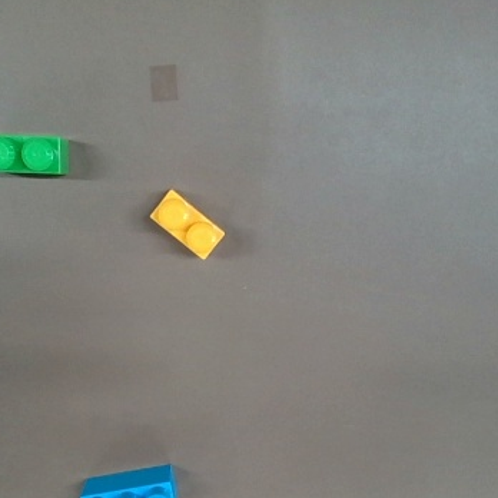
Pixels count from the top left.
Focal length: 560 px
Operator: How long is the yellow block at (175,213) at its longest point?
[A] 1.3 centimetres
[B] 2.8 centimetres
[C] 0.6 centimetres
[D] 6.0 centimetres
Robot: [D] 6.0 centimetres
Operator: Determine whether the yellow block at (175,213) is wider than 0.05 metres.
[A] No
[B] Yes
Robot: [A] No
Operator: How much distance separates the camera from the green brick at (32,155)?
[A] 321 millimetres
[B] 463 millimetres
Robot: [B] 463 millimetres
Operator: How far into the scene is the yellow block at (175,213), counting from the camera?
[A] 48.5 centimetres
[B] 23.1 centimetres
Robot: [A] 48.5 centimetres
